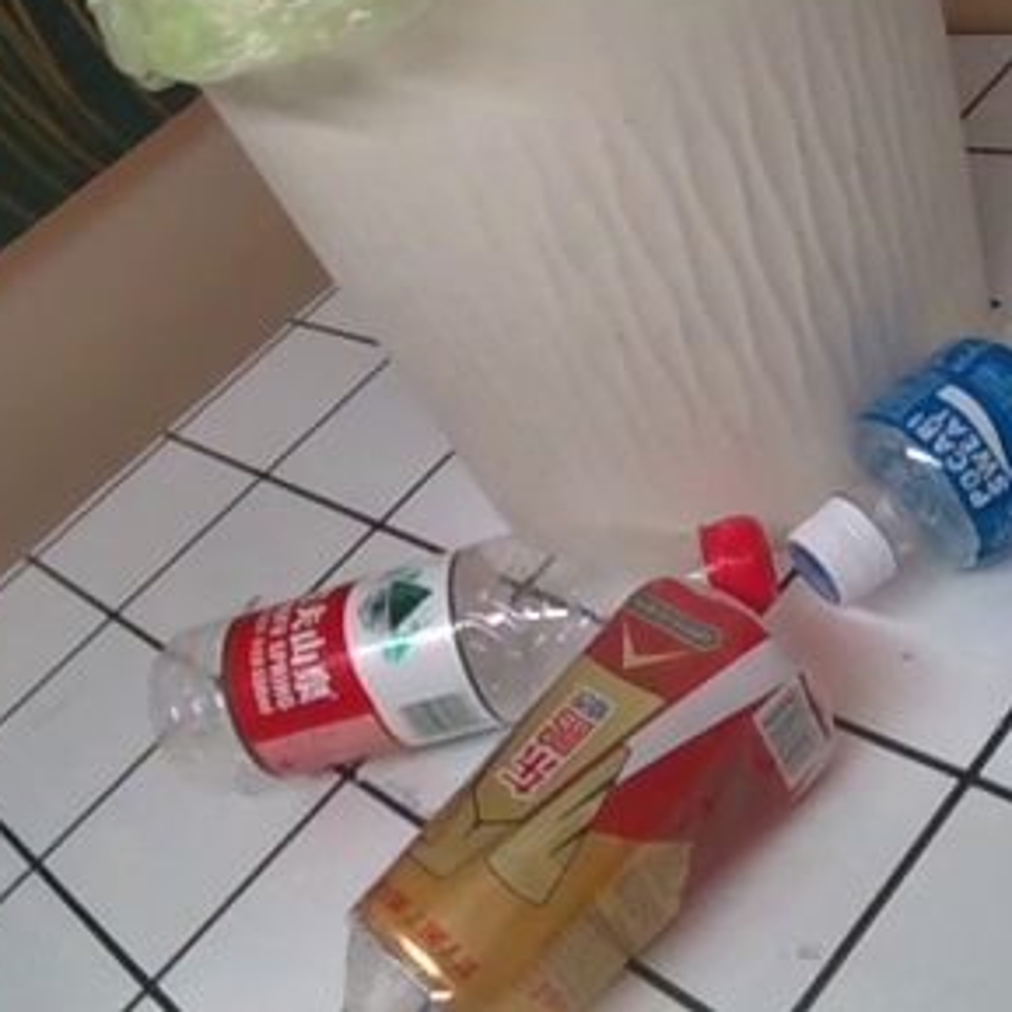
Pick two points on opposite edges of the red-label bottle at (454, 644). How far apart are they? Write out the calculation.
True size ≈ 22.4 cm
Opposite edges: (159, 726), (773, 556)
Apparent size = √((773 − 159)² + (726 − 556)²) = 637 px
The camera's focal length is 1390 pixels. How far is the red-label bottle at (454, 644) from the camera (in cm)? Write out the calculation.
Distance from the camera = focal length × true size ÷ apparent size = 1390 × 22.4 ÷ 637 = 48.9 cm
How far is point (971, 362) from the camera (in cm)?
43.2
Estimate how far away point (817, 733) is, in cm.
40.3
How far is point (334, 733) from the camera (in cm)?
47.7
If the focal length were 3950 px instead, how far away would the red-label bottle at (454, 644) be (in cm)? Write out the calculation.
Distance from the camera = focal length × true size ÷ apparent size = 3950 × 22.4 ÷ 637 = 138.9 cm
